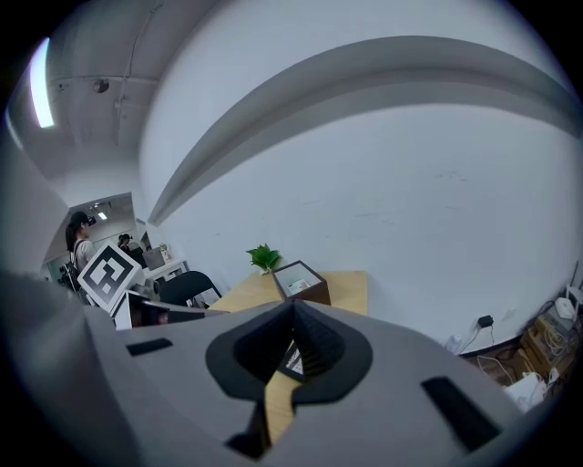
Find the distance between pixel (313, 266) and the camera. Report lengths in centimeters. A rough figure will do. 63 cm
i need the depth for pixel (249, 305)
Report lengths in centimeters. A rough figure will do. 50 cm
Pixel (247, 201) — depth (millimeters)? 706 mm
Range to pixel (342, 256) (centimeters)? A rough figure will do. 55 cm
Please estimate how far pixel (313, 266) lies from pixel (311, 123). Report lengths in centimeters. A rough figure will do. 61 cm
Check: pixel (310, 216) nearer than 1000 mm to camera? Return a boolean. true
